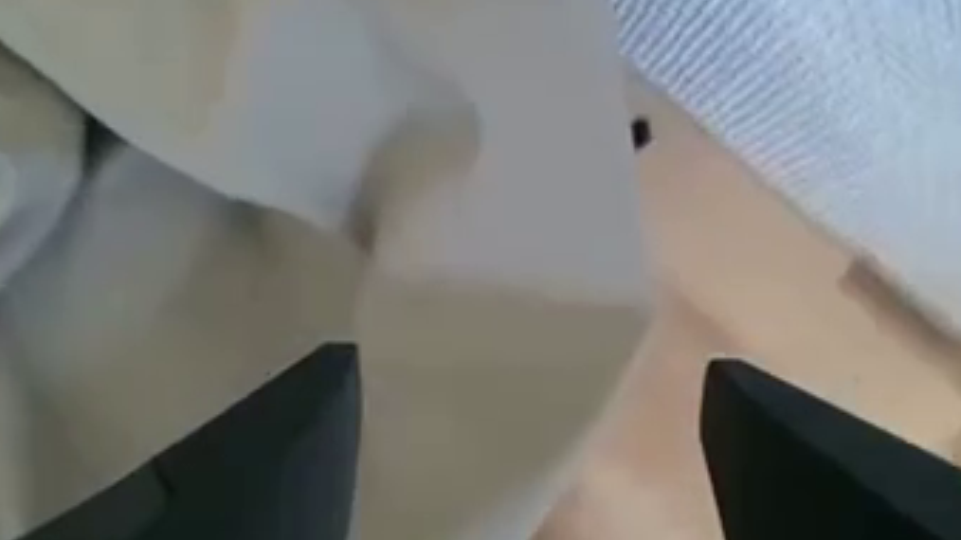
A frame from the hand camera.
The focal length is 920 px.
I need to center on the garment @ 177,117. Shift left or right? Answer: Left.
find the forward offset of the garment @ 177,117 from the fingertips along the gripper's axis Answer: Roughly 76 mm ahead of the tips.
